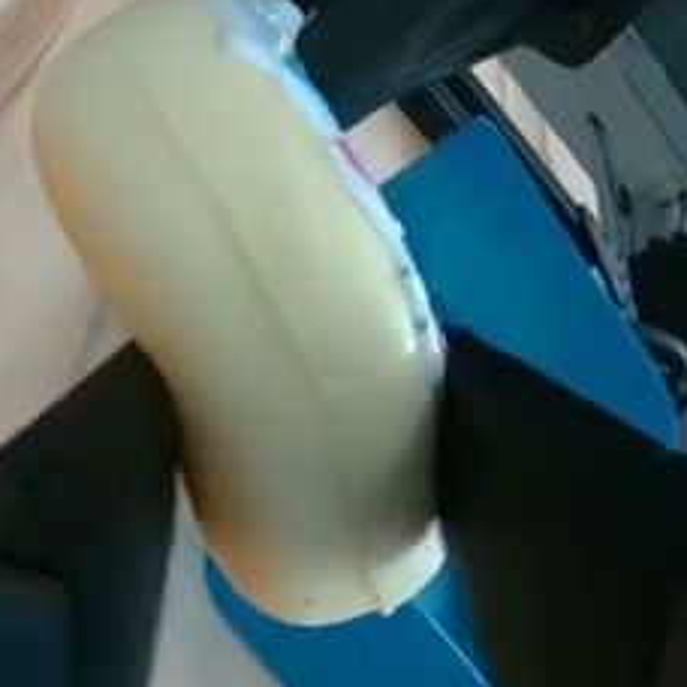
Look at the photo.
Input: What is the true length of the pale doughnut seen at (215, 200), not its size in pixels?
Output: 6.7 cm
Input: Estimate the pale doughnut seen at (215, 200)'s real width, not how big it looks in the image.
Output: 2.7 cm
Input: Please report the distance between the lens and the pale doughnut seen at (215, 200).
Output: 9.2 cm
